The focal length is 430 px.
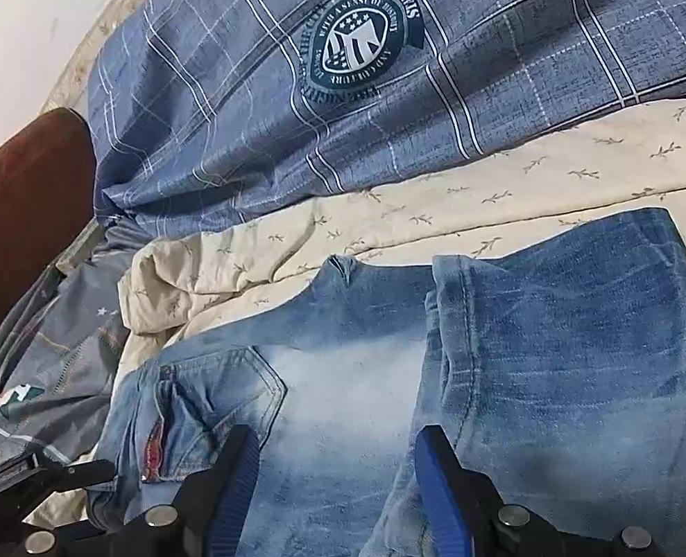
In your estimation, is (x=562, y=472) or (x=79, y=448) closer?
(x=562, y=472)

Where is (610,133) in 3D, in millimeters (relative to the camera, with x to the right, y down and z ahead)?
(215, -123, 284)

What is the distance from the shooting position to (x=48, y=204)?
86.3cm

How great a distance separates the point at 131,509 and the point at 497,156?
0.430m

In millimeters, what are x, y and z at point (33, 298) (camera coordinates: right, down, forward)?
(-527, 21, 591)

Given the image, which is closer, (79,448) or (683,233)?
(683,233)

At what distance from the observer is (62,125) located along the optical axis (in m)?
0.933

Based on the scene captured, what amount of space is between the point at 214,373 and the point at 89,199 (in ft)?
3.000

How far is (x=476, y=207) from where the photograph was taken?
32.4cm

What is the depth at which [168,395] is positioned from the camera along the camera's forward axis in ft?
1.014

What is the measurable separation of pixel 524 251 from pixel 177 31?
1.793 feet

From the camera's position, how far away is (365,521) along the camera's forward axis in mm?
180

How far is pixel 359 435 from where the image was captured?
0.720 ft

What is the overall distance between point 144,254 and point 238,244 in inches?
4.79

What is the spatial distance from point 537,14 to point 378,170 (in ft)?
0.754

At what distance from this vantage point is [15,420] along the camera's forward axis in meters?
0.401

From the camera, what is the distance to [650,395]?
0.136m

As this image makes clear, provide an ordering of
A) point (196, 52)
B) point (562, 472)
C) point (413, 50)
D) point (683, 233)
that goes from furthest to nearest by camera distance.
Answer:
point (196, 52) → point (413, 50) → point (683, 233) → point (562, 472)

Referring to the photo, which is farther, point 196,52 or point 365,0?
point 196,52

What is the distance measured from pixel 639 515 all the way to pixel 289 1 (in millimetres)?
539

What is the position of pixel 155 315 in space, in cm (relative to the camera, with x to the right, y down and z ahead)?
(-22.8, 4.2, 48.3)

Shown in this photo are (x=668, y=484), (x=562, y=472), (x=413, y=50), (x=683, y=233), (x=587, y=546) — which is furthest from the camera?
(x=413, y=50)

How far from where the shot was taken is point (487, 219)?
1.016 ft
